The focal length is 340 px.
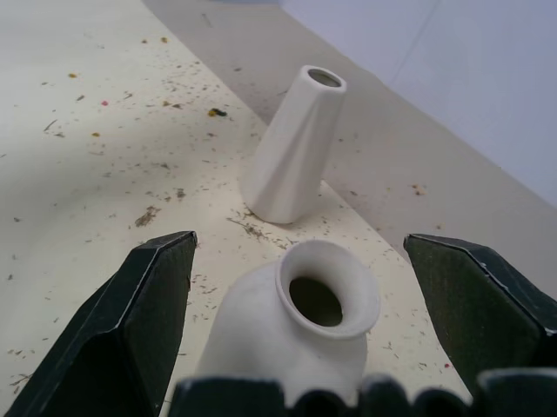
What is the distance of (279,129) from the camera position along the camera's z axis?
297 millimetres

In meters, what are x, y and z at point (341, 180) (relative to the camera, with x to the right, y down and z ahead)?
(0.083, -0.034, 0.441)

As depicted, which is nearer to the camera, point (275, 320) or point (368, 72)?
point (275, 320)

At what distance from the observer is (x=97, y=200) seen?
300 mm

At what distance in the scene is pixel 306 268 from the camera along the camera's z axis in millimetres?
154

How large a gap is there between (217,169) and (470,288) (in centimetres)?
32.9

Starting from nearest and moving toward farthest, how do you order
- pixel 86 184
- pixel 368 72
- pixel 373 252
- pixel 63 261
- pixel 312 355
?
1. pixel 312 355
2. pixel 63 261
3. pixel 86 184
4. pixel 373 252
5. pixel 368 72

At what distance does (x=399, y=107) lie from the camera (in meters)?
0.673

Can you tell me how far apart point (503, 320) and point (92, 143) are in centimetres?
37.2

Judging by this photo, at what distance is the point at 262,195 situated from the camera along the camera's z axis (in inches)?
12.82

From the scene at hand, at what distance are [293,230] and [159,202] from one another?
0.133 m

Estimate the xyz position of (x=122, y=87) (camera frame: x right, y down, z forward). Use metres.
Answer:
(-0.193, -0.150, 0.428)

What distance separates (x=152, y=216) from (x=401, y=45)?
625 mm

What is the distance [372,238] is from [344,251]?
0.788 feet

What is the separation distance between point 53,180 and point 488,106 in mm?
666

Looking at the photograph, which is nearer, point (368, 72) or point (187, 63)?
point (187, 63)

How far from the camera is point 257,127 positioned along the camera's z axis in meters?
0.464

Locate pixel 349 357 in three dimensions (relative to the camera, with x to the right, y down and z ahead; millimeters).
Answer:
(30, 62, 141)

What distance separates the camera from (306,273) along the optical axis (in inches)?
6.11

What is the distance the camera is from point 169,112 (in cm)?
42.4

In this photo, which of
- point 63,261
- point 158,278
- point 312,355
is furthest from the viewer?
point 63,261

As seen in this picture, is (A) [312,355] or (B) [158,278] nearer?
(B) [158,278]

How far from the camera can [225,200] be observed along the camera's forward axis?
352 mm
